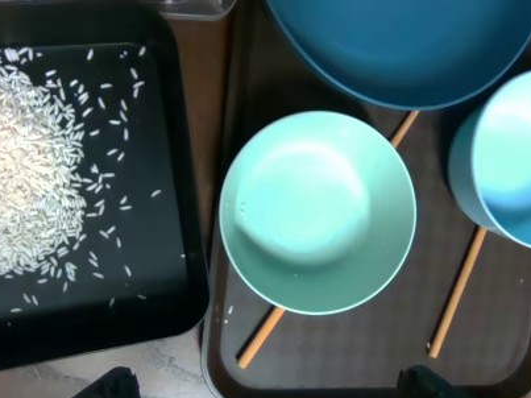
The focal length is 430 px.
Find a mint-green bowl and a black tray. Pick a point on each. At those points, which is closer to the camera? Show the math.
Mint-green bowl: at (316, 206), depth ≈ 29.8 cm
Black tray: at (67, 327), depth ≈ 27.0 cm
Comparison: 27.0 < 29.8
Closer to the camera: black tray
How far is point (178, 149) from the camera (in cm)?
26.8
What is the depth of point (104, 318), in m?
0.275
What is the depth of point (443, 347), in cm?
34.9
